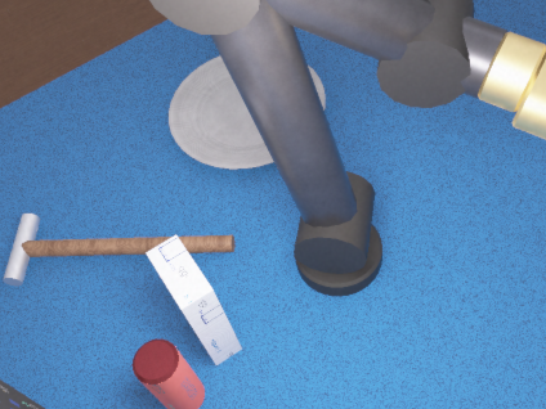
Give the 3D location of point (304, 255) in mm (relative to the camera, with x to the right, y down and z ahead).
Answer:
(40, 64, 798)

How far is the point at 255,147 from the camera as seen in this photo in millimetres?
1019

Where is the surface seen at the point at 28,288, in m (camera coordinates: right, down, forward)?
(-0.356, 0.123, 0.938)

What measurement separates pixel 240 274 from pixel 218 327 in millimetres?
152

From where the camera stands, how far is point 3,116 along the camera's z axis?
114.5 centimetres

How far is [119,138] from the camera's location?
3.537 ft

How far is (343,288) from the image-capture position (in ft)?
2.749

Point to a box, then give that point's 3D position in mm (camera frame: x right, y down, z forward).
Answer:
[195, 299], at (-84, 102, 688)

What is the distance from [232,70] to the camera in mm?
577

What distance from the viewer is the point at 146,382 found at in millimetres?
693

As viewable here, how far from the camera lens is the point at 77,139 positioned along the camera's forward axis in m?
1.089

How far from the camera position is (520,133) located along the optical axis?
0.970 metres

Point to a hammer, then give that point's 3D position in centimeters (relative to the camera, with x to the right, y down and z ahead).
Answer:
(94, 247), at (-25.8, 6.3, 93.3)

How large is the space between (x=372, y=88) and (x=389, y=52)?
457mm
